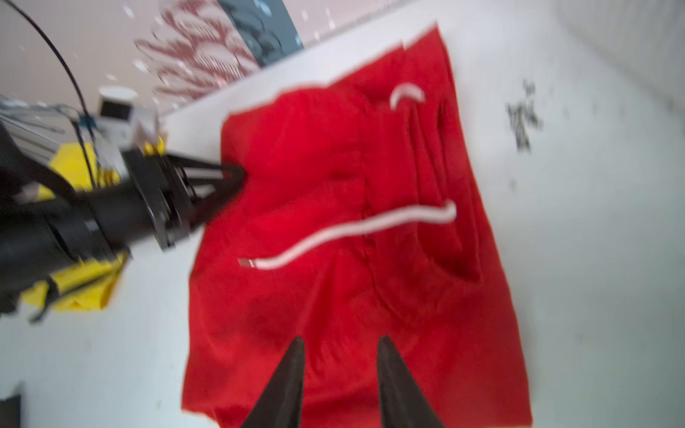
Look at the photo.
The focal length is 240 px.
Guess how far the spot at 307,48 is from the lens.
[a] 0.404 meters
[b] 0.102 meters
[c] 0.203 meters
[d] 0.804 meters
a
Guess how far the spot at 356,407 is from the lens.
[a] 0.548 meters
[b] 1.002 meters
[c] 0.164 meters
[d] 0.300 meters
c
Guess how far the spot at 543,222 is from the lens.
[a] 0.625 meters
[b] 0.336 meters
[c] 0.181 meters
c
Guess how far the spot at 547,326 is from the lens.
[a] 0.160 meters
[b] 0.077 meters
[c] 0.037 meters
a
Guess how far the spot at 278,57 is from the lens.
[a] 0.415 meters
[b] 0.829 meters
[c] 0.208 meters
a
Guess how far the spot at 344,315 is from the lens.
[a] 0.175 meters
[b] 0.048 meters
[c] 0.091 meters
a
